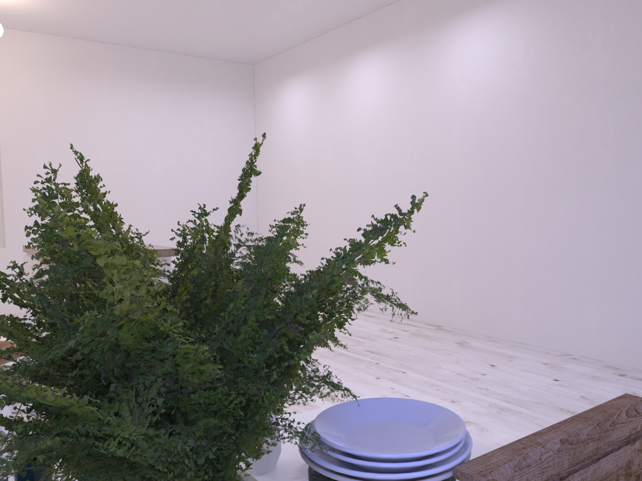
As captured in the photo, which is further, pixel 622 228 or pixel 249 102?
pixel 249 102

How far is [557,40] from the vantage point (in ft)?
12.6

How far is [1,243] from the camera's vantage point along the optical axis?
581 centimetres

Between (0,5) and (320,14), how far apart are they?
2.91 metres

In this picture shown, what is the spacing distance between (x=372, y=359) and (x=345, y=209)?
7.67 ft

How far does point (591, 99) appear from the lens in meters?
3.68

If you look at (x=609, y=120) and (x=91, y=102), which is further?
(x=91, y=102)

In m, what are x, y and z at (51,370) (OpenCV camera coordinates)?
(-0.19, 0.09, 0.39)

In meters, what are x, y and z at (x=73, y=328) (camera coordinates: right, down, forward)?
(-0.18, 0.07, 0.41)

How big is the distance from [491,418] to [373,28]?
12.9ft

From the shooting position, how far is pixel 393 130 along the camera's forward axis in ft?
17.1

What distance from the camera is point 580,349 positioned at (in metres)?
3.83

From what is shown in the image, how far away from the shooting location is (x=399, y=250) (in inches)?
206

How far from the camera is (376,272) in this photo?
18.1 feet

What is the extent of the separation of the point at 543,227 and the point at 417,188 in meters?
1.29

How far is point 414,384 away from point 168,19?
4.26 m

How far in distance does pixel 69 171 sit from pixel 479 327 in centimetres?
454

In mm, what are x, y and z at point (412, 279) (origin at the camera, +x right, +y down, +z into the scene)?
(840, 355, 5122)

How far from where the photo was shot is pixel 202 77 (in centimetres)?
689

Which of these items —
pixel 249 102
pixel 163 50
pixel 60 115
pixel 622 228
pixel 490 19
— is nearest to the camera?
pixel 622 228

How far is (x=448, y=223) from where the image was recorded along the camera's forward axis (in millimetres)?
4734

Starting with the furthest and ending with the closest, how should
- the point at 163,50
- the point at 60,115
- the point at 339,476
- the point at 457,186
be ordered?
the point at 163,50 > the point at 60,115 > the point at 457,186 > the point at 339,476

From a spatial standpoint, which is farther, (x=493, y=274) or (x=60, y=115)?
(x=60, y=115)
